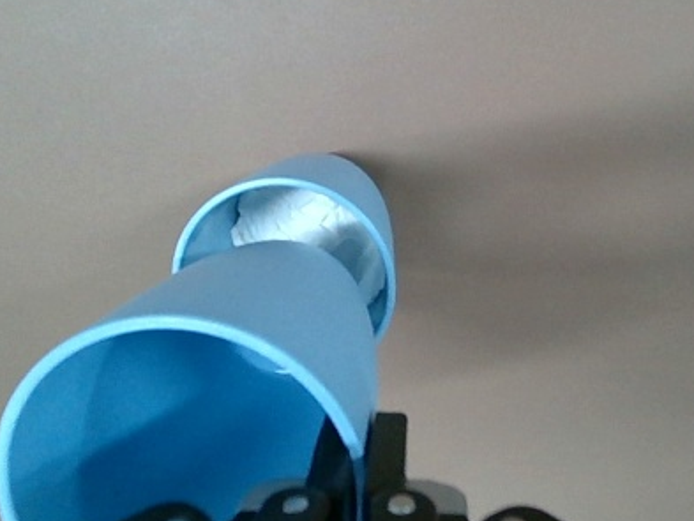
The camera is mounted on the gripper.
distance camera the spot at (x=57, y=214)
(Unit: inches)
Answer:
approximately 14.1 in
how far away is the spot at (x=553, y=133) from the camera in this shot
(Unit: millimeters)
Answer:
approximately 315 mm
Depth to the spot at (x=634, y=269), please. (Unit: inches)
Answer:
approximately 13.1 in
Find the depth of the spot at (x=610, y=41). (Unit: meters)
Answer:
approximately 0.298 m
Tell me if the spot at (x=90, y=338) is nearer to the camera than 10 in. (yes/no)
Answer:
yes
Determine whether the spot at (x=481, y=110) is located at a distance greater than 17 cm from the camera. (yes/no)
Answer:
yes
